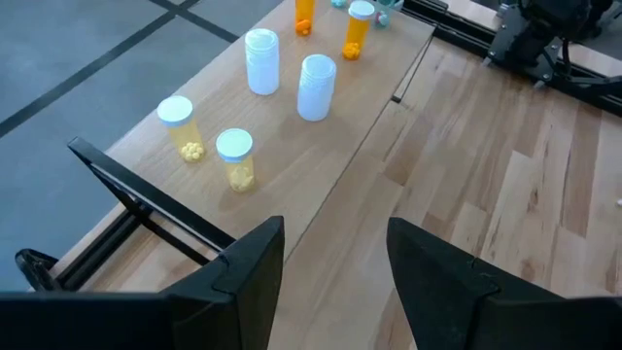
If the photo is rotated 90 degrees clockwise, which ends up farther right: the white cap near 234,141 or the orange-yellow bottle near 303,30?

the orange-yellow bottle

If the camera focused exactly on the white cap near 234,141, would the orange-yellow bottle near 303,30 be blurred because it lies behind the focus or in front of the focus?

behind the focus

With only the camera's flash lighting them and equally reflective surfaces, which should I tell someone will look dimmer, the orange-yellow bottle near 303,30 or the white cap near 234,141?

the orange-yellow bottle

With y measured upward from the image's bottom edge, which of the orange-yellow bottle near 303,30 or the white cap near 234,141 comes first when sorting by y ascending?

the white cap

